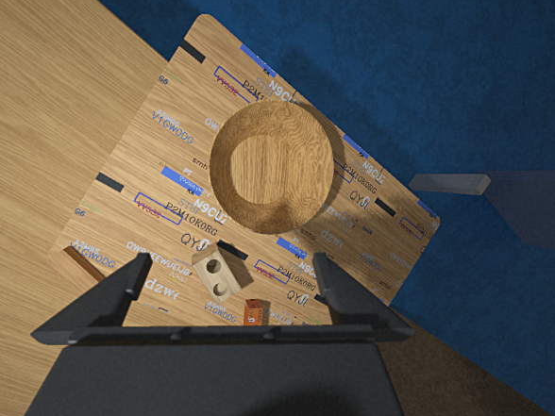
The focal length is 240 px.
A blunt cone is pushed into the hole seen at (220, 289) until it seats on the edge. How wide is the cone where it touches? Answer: 2 centimeters
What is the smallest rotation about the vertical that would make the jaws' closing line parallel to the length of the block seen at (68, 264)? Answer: 54 deg
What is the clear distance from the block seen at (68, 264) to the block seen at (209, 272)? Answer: 11 centimeters
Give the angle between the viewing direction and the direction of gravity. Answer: 22 deg
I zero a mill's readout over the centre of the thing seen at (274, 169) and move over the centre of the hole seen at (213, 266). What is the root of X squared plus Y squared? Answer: 15 centimeters
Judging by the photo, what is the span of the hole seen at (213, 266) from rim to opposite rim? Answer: 2 centimeters
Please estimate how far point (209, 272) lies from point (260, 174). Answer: 15 centimeters
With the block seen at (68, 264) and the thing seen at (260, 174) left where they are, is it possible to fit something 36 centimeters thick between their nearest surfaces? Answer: no
